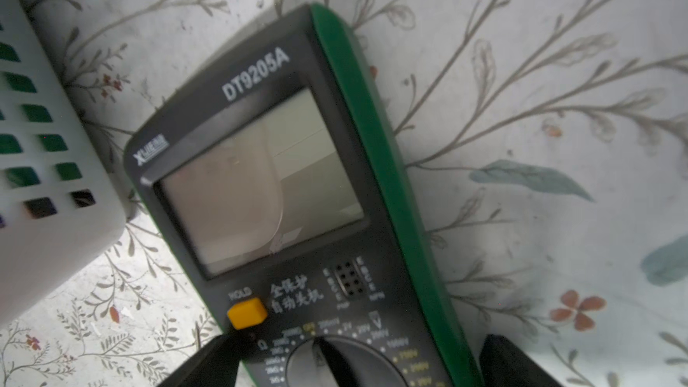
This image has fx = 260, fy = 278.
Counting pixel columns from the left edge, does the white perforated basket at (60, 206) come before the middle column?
Yes
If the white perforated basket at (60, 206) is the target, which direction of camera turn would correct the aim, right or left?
Left
